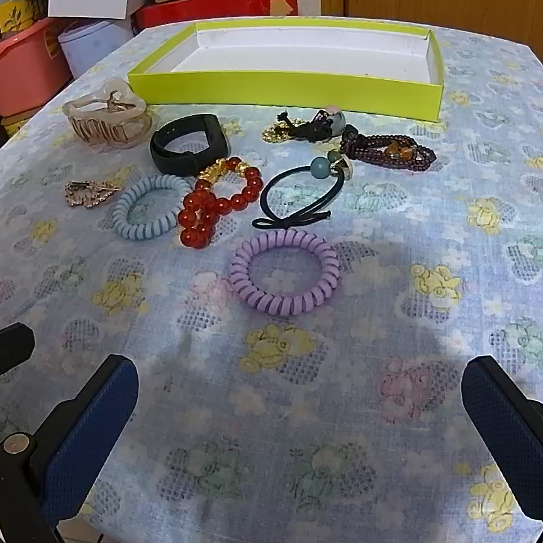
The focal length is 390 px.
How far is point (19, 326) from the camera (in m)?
0.147
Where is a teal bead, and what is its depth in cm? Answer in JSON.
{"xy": [318, 167], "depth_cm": 23.6}
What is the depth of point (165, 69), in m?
0.365
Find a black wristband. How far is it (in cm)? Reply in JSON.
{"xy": [185, 164], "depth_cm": 24.3}
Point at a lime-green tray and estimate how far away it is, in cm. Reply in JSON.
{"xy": [294, 62], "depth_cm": 36.7}
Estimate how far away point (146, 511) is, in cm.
11.8
